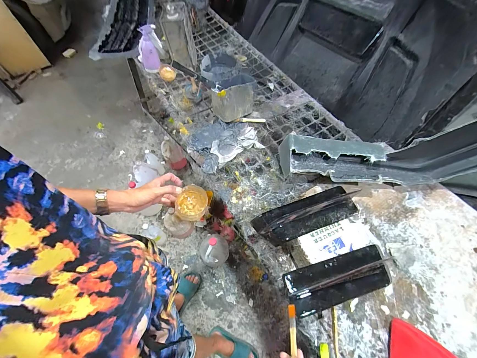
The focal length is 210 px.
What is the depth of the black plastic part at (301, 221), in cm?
54.3
